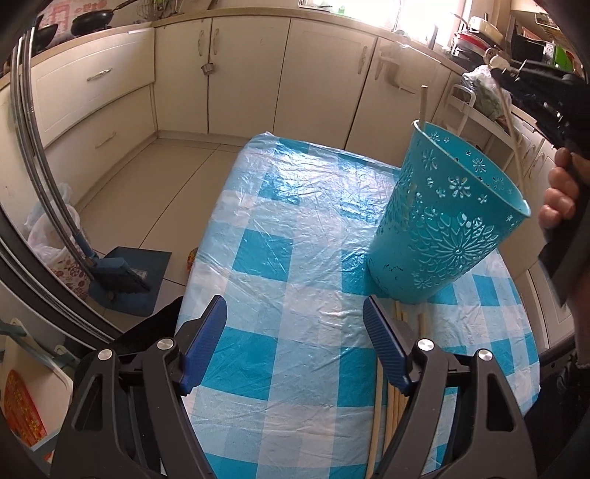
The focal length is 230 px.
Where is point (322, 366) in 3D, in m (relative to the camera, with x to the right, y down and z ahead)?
(0.024, 0.107, 0.167)

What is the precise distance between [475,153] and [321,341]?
0.25 meters

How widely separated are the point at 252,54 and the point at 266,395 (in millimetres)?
1126

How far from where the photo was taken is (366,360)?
17.5cm

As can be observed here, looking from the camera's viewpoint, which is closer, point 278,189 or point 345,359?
point 345,359

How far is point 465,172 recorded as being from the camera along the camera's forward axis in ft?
0.35

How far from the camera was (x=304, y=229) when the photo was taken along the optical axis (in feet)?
0.87

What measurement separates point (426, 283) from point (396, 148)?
1015 mm

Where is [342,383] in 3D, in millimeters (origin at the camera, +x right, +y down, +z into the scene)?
(41, 121, 159)

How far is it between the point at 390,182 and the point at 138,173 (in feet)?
3.71

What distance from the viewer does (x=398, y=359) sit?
0.231ft

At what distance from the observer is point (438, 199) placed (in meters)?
0.13

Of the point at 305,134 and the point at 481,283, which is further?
the point at 305,134

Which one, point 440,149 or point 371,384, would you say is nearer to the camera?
point 440,149

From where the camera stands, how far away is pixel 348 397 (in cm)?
15.0

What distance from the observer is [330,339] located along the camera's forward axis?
185mm

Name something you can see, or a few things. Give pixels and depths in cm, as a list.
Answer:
- checked table [280, 228]: 25.8 cm
- blue dustpan [118, 276]: 38.9 cm
- teal perforated holder [443, 217]: 13.7 cm

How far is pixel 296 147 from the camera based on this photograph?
377mm
